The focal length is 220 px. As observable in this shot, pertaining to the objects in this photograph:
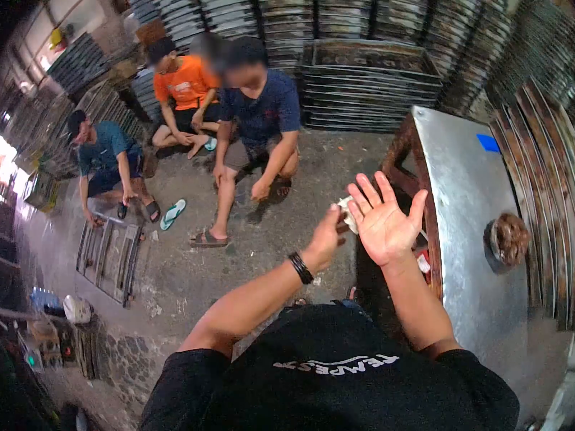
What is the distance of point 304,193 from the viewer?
4.920 ft

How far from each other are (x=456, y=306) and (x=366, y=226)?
404 millimetres

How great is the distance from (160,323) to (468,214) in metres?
1.749

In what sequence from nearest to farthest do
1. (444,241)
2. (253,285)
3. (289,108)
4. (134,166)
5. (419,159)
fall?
(253,285), (444,241), (419,159), (289,108), (134,166)

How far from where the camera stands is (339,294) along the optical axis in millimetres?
1274

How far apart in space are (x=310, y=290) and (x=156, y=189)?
4.333ft

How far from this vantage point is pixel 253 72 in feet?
2.587

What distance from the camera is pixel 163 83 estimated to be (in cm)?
112.5

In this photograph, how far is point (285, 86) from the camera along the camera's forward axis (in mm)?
942

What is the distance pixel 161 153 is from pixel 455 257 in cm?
197.7

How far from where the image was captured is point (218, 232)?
1381 mm

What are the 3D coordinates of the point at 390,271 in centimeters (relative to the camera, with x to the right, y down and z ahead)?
(15.9, 8.9, 31.0)

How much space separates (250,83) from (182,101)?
0.729 metres

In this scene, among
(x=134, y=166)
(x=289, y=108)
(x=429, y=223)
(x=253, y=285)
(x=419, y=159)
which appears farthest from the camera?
(x=134, y=166)

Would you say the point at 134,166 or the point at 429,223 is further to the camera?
the point at 134,166

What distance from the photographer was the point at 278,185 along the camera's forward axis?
4.608 ft

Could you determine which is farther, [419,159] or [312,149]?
[312,149]

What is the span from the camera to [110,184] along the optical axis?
1.246 m

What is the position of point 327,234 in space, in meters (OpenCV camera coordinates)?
(0.068, 0.033, 0.375)

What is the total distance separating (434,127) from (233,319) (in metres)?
0.842

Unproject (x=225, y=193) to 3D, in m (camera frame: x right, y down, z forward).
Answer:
(-0.379, -0.133, 1.306)

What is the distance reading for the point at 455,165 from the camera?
0.576m
